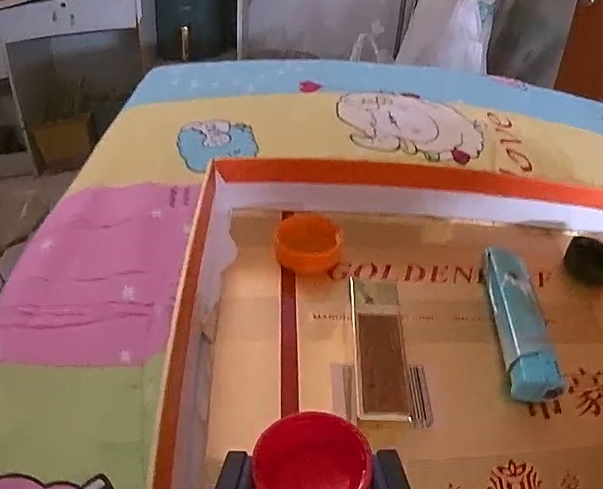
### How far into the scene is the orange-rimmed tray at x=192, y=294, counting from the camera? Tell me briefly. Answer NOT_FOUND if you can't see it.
Depth: 17.5 centimetres.

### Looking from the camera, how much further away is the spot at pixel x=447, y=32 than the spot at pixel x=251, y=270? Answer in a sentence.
The spot at pixel x=447, y=32 sits 107.6 centimetres further back.

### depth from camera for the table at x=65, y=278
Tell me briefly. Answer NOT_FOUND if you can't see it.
21.1 centimetres from the camera.

